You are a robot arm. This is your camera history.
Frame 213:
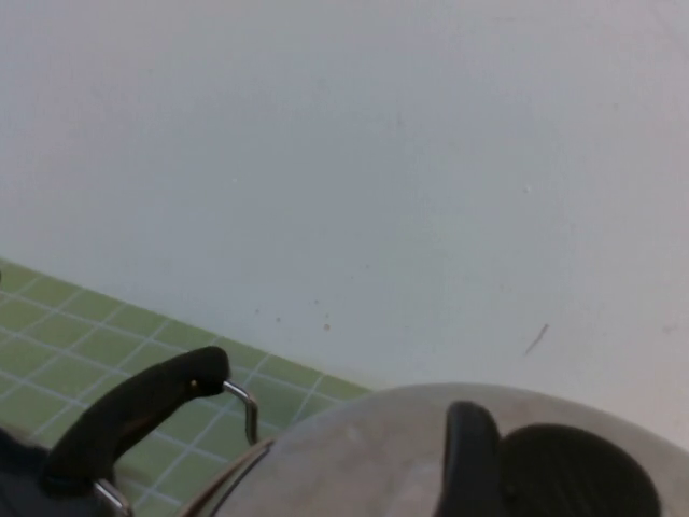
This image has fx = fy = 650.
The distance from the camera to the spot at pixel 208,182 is 0.472 m.
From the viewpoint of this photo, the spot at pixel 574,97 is 0.326 m away.
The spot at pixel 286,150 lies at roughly 0.427 m from the camera.
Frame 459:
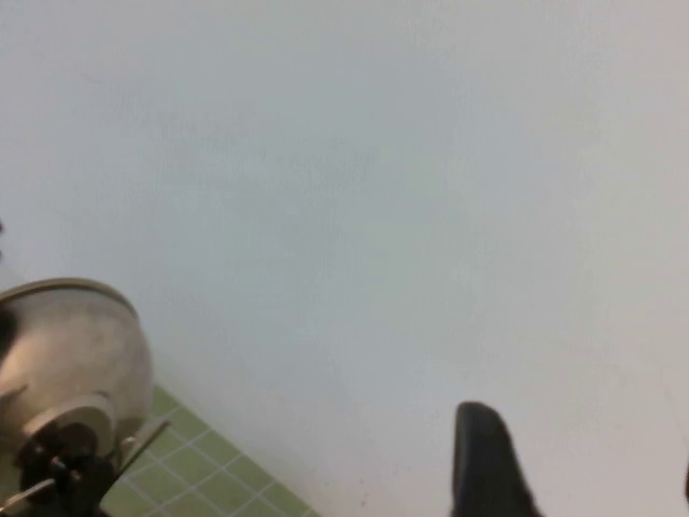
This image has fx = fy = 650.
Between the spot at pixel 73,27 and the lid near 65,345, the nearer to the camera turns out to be the lid near 65,345.
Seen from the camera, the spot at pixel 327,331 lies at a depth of 0.581 m.
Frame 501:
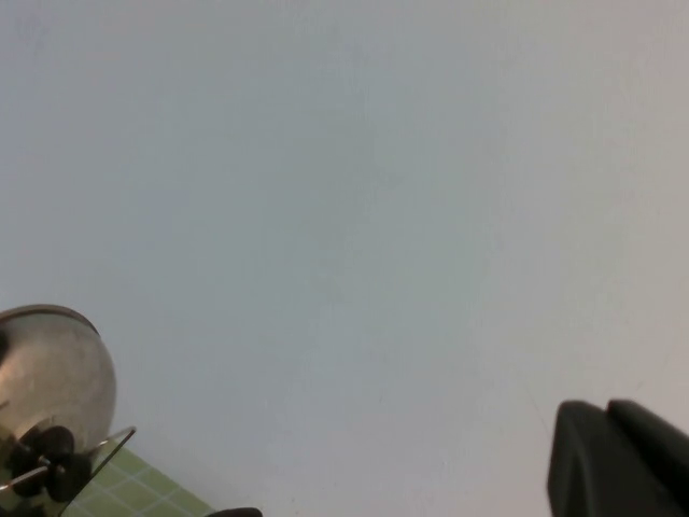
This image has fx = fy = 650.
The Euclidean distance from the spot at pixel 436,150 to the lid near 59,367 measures 0.353 m.
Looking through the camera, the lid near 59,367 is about 0.514 m away.
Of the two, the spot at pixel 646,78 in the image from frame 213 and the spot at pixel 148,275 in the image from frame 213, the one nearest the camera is the spot at pixel 646,78 in the image from frame 213.
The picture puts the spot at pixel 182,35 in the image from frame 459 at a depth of 0.577 m.
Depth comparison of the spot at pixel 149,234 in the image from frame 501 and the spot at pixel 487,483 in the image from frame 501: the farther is the spot at pixel 149,234 in the image from frame 501.
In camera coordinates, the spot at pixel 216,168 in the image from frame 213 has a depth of 0.461 m.
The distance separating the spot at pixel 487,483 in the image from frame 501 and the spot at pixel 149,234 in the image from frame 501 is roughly 0.430 m.
